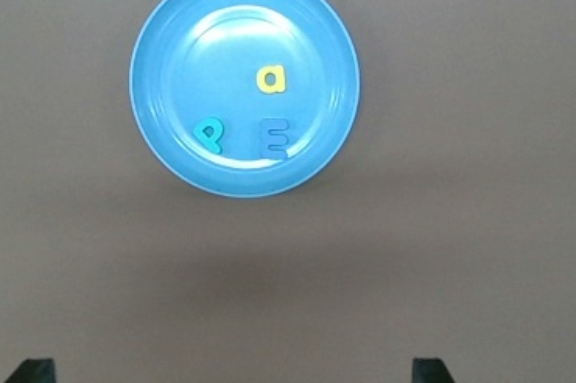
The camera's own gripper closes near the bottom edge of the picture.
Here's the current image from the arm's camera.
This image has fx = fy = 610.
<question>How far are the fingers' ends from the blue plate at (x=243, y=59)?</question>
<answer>Close to 39.8 cm.</answer>
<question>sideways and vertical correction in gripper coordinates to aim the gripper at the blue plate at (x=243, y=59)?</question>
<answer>Go 1.8 cm to the left and 10.4 cm up.</answer>
